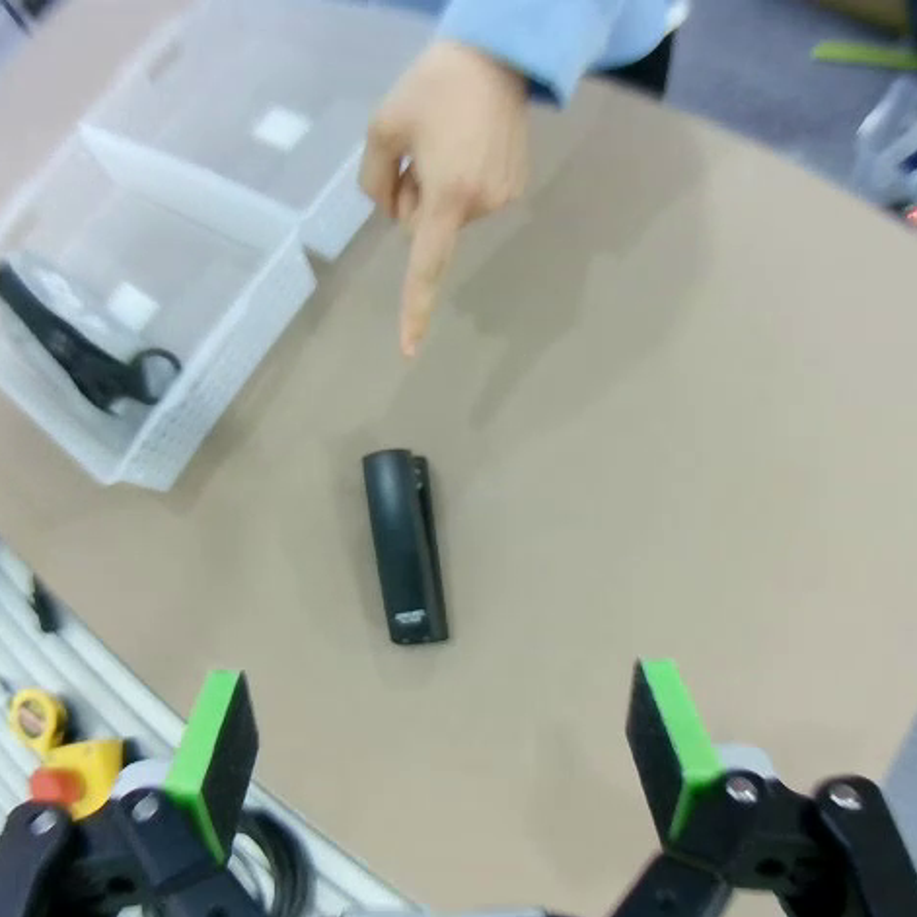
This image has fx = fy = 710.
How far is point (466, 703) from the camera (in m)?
0.418
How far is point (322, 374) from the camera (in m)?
0.493
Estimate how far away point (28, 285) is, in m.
0.484
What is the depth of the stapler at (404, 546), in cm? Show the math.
Real size ≈ 11.3 cm
Edges: (393, 451), (416, 644)
Apparent size = √((416 − 393)² + (644 − 451)²) = 194 px
Depth = focal length × real size ÷ apparent size = 710 × 11.3 ÷ 194 = 41.4 cm
